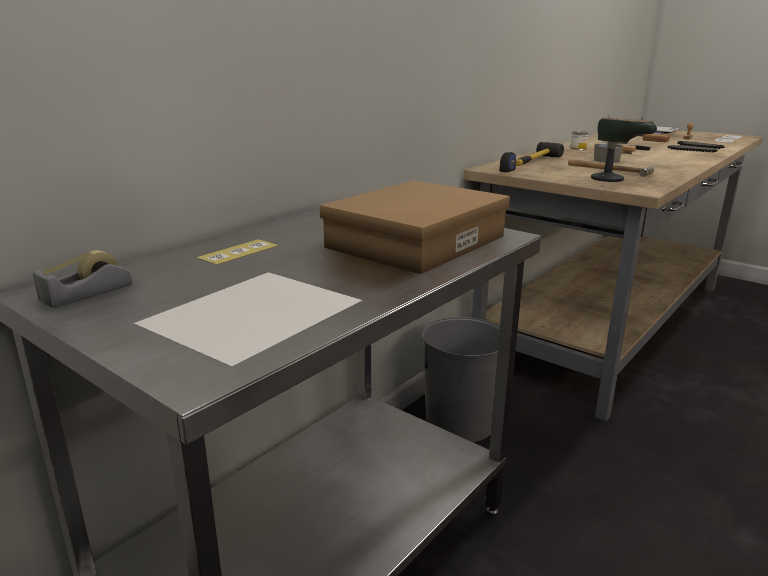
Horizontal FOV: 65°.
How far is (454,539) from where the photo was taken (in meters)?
1.689

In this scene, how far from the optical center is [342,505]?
1.529 m

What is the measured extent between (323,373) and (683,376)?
159.2cm

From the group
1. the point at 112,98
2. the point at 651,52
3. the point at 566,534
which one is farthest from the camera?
the point at 651,52

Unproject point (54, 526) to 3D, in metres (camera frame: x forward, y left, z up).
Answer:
(1.299, 0.711, -0.515)

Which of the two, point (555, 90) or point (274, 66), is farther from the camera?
point (555, 90)

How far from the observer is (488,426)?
211.0 cm

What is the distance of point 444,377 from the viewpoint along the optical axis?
201.0 cm

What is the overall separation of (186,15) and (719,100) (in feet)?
10.555

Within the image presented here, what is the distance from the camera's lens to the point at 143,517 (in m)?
1.479

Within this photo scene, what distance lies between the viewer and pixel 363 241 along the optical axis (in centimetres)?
127.6

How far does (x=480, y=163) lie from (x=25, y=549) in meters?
1.866

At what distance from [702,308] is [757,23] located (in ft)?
5.090

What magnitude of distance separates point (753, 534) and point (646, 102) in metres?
2.739

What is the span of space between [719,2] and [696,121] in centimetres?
63.2

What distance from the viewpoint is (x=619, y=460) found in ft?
6.615

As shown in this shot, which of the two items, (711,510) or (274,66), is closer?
(274,66)

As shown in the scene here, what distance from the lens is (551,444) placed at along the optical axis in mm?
2096

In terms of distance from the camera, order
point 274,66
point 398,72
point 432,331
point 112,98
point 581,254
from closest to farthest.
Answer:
point 112,98, point 274,66, point 398,72, point 432,331, point 581,254

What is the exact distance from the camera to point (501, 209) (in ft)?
4.574

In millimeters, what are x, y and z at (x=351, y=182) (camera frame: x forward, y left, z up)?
(1780, 96, 312)

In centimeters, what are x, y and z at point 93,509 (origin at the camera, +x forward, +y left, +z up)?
(136.4, 65.8, -50.2)

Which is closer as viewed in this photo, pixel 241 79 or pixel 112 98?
pixel 112 98
